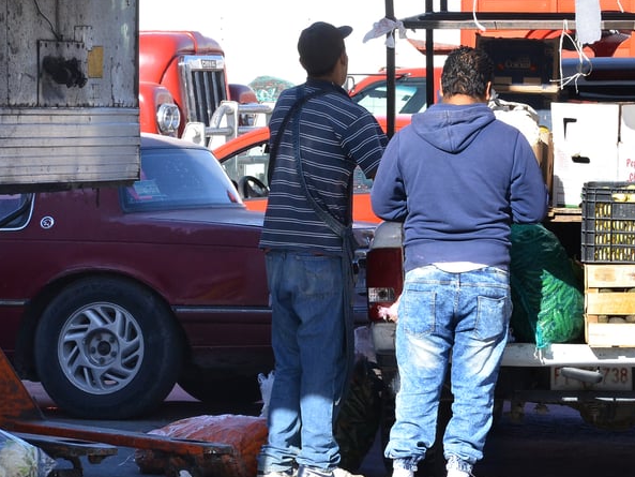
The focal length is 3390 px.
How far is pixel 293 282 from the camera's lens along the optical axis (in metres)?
14.9

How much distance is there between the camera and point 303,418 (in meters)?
14.9

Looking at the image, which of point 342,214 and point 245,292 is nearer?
point 342,214

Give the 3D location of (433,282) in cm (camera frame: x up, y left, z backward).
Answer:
(-18, -48, -1394)

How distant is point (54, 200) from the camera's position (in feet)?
62.9

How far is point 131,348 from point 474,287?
5285 millimetres

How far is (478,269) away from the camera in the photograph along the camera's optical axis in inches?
544

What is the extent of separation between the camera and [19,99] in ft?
43.0

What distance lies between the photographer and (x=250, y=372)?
1918 cm

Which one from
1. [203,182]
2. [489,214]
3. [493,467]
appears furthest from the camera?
[203,182]

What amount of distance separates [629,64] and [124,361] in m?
3.81

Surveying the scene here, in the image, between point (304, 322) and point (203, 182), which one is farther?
point (203, 182)

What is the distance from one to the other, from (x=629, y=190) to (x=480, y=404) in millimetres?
1071

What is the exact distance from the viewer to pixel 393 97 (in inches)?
660

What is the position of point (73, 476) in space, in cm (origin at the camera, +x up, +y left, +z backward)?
(-103, 105, -1466)

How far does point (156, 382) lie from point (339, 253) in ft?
12.7

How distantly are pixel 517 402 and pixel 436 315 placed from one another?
88 centimetres

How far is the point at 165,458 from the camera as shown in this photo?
1516 centimetres

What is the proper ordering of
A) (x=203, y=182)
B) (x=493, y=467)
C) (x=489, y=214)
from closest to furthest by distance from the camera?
1. (x=489, y=214)
2. (x=493, y=467)
3. (x=203, y=182)

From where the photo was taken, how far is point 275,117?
15.4 m

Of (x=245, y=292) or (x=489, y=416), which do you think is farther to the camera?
(x=245, y=292)

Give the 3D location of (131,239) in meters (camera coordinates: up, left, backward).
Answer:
(-0.01, 1.04, -18.91)

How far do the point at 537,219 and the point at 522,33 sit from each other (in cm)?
1833
